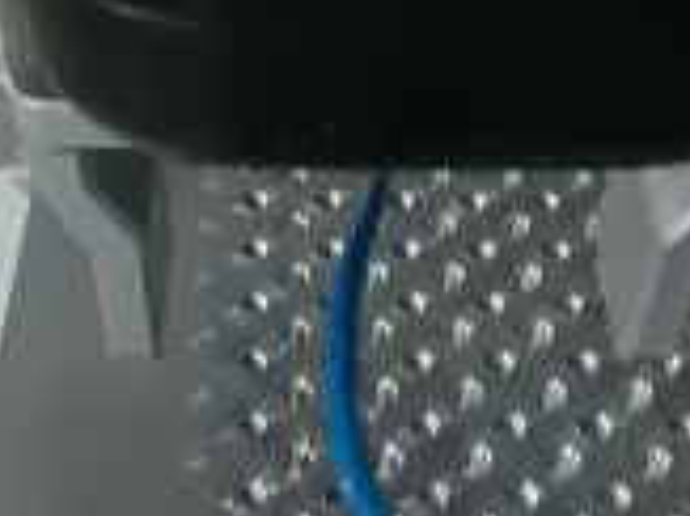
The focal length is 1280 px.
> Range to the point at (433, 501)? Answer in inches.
Around 11.2 inches
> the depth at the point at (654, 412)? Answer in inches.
Around 11.9 inches
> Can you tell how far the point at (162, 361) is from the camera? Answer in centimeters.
Around 30.7 centimeters
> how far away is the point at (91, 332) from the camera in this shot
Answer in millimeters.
Around 314 millimeters
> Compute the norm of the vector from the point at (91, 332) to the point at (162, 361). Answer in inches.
Around 0.8 inches
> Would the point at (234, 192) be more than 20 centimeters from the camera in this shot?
Yes
